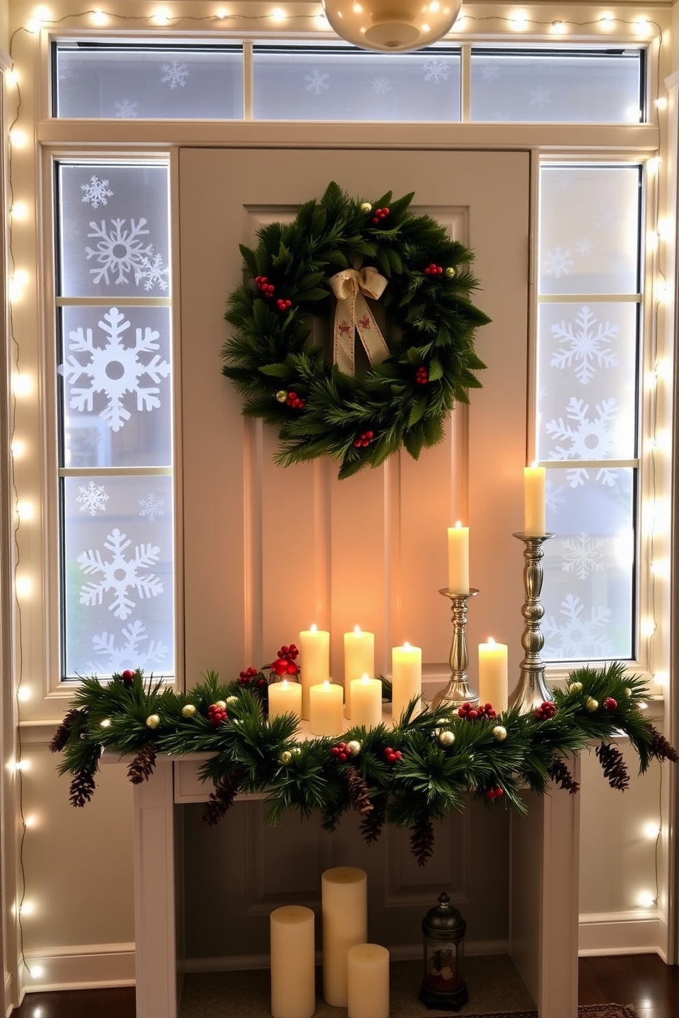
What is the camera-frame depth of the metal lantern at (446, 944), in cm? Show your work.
Edges: (443, 892), (443, 1009)
True size across the view ~ 28.8 cm
Size in pixels = 1009 - 892 = 117 px
Focal length ~ 910 px
Distance from the camera = focal length * true size / size in pixels = 910 * 28.8 / 117 = 224.0 cm
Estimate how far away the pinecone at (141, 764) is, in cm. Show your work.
Edges: (154, 746), (129, 781)
True size across the view ~ 8.8 cm
Size in pixels = sqrt((154 - 129)**2 + (781 - 746)**2) = 43 px
Distance from the camera = focal length * true size / size in pixels = 910 * 8.8 / 43 = 186.2 cm
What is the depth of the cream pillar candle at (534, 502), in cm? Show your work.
Edges: (535, 466), (534, 536)
True size across the view ~ 16.6 cm
Size in pixels = sqrt((535 - 534)**2 + (536 - 466)**2) = 70 px
Distance from the camera = focal length * true size / size in pixels = 910 * 16.6 / 70 = 215.8 cm
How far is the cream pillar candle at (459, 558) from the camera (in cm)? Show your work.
Edges: (458, 521), (458, 593)
True size across the view ~ 17.3 cm
Size in pixels = 593 - 521 = 72 px
Distance from the camera = focal length * true size / size in pixels = 910 * 17.3 / 72 = 218.7 cm
